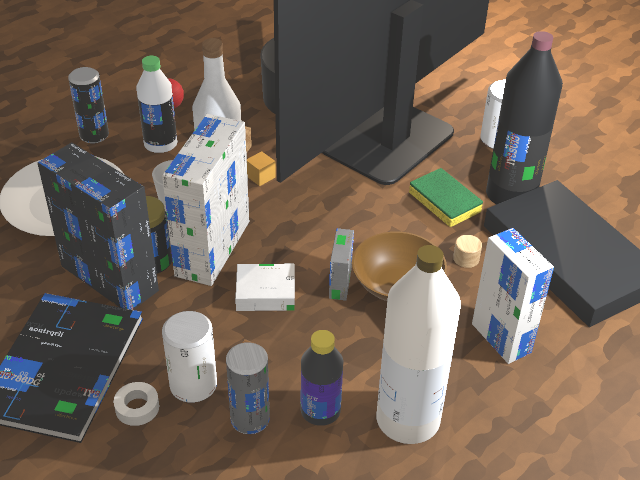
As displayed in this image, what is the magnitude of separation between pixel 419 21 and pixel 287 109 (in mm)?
306

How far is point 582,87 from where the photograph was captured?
1903mm

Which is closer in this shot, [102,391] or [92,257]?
[102,391]

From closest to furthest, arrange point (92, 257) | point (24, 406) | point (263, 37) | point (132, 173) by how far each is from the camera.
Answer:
point (24, 406)
point (92, 257)
point (132, 173)
point (263, 37)

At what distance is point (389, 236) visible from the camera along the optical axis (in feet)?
4.98

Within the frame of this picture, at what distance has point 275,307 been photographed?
1.45 metres

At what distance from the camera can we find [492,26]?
6.783 feet

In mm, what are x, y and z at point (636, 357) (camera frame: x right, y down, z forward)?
(462, 171, 1397)

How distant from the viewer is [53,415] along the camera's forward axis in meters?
1.28

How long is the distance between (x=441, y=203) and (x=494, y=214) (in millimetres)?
94

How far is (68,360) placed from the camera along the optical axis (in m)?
1.35

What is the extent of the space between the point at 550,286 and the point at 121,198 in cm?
66.7

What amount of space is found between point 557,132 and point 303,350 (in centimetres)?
71.4

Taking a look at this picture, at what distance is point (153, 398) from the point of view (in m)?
1.30

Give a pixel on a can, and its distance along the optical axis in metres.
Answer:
[88, 104], 1.680 metres

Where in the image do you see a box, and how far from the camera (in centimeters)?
(207, 198), 137.5 centimeters

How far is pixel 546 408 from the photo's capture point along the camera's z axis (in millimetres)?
1327

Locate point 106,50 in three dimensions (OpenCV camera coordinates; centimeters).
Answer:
(-44.0, -39.0, 197.1)

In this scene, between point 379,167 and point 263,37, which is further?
point 263,37
